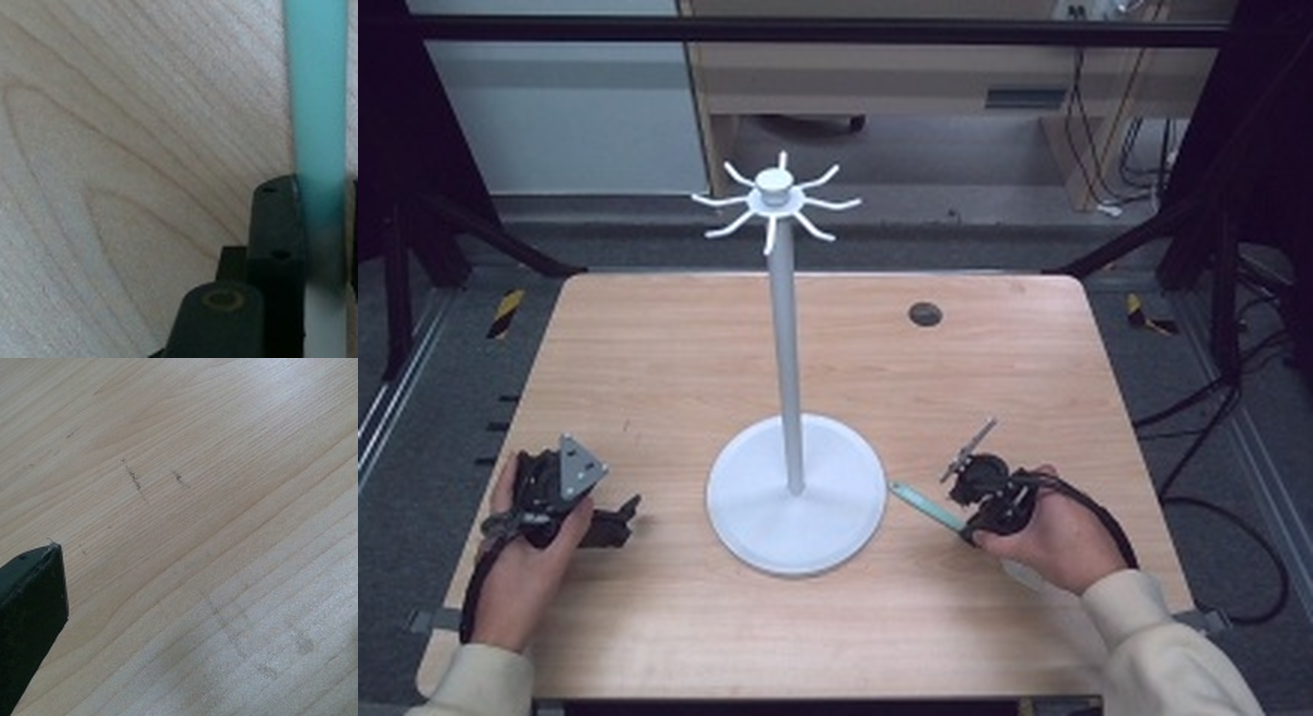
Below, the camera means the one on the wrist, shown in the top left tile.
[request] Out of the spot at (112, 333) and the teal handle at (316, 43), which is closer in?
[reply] The teal handle at (316, 43)
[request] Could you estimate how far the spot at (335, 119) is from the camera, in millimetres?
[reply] 95 millimetres
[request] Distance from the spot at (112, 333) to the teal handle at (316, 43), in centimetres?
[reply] 7.6 centimetres
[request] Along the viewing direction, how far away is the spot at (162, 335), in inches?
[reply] 4.6 inches
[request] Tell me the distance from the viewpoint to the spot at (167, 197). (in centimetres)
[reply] 11.4 centimetres
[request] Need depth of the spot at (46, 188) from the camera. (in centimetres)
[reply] 11.9 centimetres
